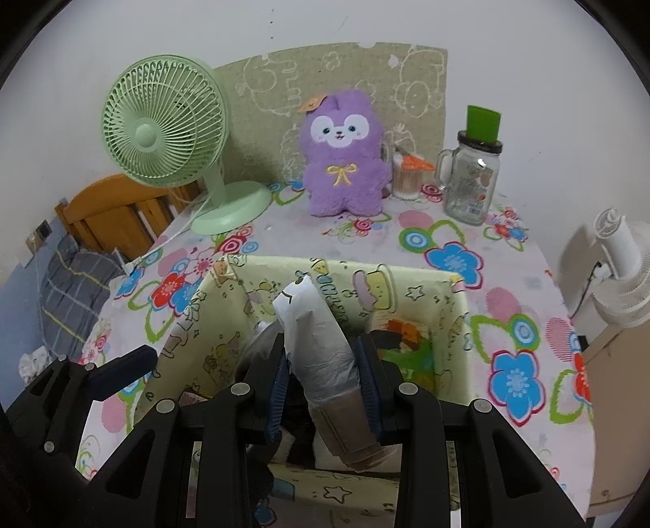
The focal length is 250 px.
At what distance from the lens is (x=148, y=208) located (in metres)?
0.58

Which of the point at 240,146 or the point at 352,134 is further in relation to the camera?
the point at 240,146

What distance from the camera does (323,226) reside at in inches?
14.96

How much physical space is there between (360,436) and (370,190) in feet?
1.11

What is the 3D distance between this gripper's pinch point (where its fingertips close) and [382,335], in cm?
5.9

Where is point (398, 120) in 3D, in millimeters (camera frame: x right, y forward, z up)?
(137, 373, 286)

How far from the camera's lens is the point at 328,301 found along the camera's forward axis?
0.20m

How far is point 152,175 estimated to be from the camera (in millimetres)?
283

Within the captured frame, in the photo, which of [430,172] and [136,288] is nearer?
[136,288]

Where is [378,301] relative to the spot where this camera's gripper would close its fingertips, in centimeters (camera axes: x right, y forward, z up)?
(4.1, 6.0, 1.9)

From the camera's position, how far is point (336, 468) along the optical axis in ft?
0.41

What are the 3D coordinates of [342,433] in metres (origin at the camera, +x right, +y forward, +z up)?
(0.008, 0.095, -0.069)

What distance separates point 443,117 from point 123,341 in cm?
63.6

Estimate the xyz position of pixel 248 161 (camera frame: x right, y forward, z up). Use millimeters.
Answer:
(-163, 488, 255)

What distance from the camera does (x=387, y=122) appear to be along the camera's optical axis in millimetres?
382

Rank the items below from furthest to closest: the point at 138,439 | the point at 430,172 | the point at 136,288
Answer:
the point at 430,172 → the point at 136,288 → the point at 138,439

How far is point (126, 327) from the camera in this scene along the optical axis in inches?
11.02

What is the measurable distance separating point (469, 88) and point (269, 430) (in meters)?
0.52

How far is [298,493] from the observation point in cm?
9.0

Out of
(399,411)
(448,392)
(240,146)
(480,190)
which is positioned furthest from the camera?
(240,146)

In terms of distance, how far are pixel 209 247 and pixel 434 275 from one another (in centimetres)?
34.8

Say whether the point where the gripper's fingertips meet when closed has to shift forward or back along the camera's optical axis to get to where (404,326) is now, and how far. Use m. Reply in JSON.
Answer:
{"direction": "forward", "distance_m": 0.055}

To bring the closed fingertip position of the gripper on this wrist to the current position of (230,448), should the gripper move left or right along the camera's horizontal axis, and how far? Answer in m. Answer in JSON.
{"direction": "left", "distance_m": 0.026}

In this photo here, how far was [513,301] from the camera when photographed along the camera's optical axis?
243 millimetres

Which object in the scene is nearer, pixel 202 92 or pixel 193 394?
pixel 193 394

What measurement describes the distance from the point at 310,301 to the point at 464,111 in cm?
45.6

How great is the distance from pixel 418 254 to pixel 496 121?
0.23 metres
